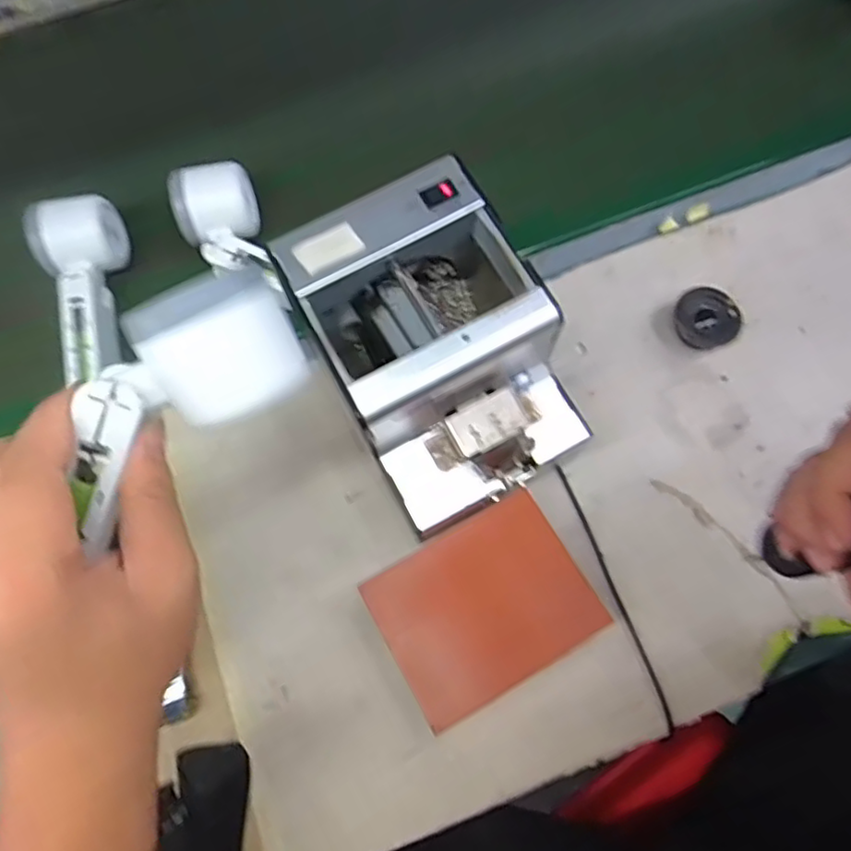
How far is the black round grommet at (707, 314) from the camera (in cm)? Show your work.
Edge pixels: (672, 318), (742, 318)
True size ≈ 5.3 cm
Size in the image = 742 - 672 = 70 px
Focal length ≈ 640 px
Distance = focal length * true size / size in the image = 640 * 5.3 / 70 = 48.5 cm
